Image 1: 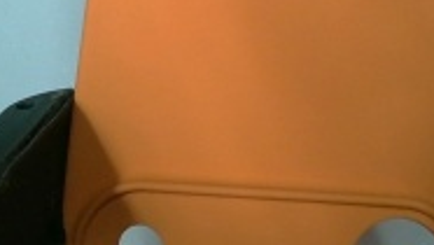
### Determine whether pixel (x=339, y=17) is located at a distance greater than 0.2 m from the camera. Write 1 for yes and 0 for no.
0

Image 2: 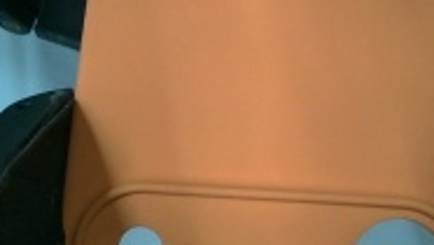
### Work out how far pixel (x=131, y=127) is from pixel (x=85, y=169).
Taking depth into account, pixel (x=131, y=127) and pixel (x=85, y=169) are 0.010 m apart.

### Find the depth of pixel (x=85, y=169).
Seen from the camera, pixel (x=85, y=169) lies at a depth of 0.083 m.

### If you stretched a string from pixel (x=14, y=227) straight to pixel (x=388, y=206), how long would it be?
Straight-line distance, pixel (x=14, y=227) to pixel (x=388, y=206): 0.054 m.

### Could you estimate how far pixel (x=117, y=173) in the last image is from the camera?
Pixel (x=117, y=173) in the last image lies at roughly 0.082 m from the camera.

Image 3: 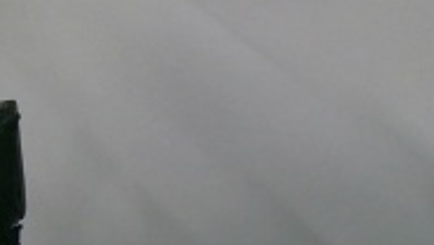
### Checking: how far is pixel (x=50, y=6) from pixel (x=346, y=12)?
The Euclidean distance from pixel (x=50, y=6) to pixel (x=346, y=12) measures 0.100 m.

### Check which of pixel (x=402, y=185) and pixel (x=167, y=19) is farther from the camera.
When pixel (x=402, y=185) and pixel (x=167, y=19) are compared by camera distance, the farther is pixel (x=167, y=19).

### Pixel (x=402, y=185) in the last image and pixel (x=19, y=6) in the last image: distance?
Measured in 3D, the distance from pixel (x=402, y=185) in the last image to pixel (x=19, y=6) in the last image is 0.130 m.

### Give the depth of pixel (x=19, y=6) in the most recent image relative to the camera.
Along the camera's viewing axis, pixel (x=19, y=6) in the most recent image is 0.163 m out.

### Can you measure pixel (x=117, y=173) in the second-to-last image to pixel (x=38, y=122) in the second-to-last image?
Pixel (x=38, y=122) in the second-to-last image lies at a distance from pixel (x=117, y=173) in the second-to-last image of about 0.015 m.

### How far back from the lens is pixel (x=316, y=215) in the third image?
Pixel (x=316, y=215) in the third image has a depth from the camera of 0.134 m.

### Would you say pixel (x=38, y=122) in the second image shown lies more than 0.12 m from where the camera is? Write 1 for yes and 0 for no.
0

